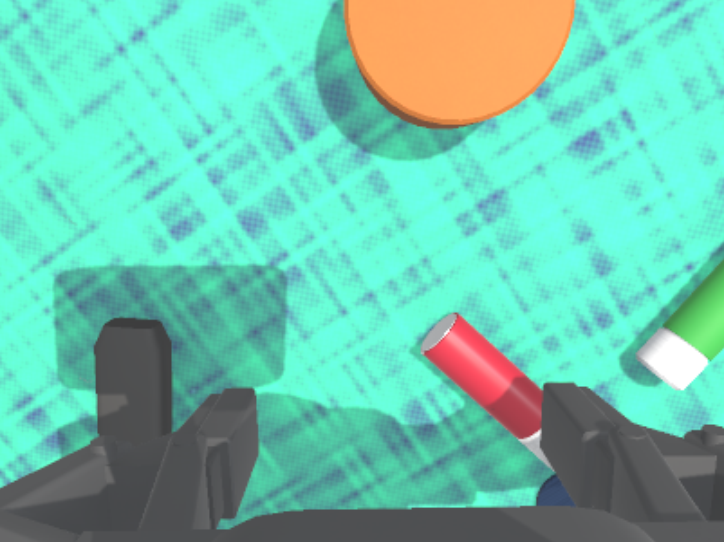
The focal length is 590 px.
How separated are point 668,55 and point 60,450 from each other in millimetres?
198

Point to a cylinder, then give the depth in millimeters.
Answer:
(457, 26), 117 millimeters

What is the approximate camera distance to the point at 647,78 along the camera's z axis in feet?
0.479

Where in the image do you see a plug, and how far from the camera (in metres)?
(134,380), 0.155 metres

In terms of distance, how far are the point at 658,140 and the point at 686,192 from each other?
0.051 feet

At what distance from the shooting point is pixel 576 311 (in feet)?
0.520

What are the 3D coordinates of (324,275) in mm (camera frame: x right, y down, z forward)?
(-10, 1, 160)

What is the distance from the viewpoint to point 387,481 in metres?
0.171

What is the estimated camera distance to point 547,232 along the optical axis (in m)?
0.154

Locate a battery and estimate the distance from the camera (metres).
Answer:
(488, 378), 0.148 metres

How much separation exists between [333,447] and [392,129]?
9.1 cm

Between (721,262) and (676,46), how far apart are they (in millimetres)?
55

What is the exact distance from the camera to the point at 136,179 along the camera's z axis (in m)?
0.157

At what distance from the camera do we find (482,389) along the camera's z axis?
149mm

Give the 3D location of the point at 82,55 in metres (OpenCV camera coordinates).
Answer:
(-0.071, -0.055, 0.151)

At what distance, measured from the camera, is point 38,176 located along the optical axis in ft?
0.518

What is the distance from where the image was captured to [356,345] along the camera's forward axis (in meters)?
0.163
